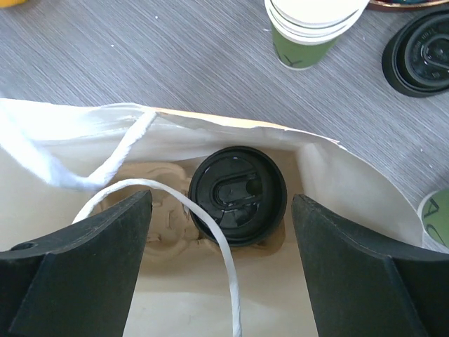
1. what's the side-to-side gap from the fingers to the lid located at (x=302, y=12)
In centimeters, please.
My estimate is 6.1 centimetres right.
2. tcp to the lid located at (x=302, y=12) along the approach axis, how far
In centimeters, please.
About 14.5 centimetres, forward only.
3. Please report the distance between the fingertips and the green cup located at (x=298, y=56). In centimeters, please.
That's about 21.4 centimetres.
